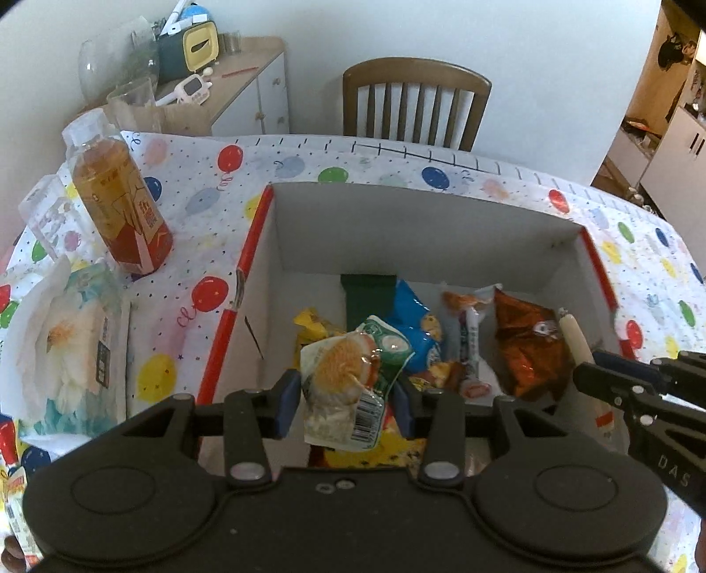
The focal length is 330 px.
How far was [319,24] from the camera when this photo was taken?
73.5 cm

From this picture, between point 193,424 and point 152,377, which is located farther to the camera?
point 152,377

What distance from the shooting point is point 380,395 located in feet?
0.430

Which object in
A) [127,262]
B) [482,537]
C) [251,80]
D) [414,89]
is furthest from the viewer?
[414,89]

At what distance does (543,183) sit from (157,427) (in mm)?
569

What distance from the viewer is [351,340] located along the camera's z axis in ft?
0.463

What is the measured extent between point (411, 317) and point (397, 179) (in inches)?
9.44

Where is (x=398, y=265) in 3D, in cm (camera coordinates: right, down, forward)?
(4.8, -3.2, 30.0)

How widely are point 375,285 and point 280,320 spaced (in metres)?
0.092

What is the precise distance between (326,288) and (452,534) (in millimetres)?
272

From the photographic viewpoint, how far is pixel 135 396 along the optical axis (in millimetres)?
233

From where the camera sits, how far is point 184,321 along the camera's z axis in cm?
27.8

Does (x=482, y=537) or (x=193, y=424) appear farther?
(x=193, y=424)

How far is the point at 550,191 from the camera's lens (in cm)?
43.0

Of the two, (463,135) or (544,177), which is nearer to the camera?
(544,177)

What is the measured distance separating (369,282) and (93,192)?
0.273 m

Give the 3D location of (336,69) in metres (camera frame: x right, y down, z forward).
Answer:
(-0.033, -0.741, 0.867)

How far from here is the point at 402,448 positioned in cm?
17.9

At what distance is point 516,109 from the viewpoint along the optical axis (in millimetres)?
894

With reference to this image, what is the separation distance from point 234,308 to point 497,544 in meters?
0.172

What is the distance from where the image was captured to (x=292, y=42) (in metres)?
0.786

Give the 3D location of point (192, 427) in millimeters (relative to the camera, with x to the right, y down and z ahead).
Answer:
(-44, 36, 81)

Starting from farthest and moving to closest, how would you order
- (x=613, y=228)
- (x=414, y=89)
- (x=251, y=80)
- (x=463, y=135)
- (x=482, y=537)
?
1. (x=463, y=135)
2. (x=414, y=89)
3. (x=251, y=80)
4. (x=613, y=228)
5. (x=482, y=537)
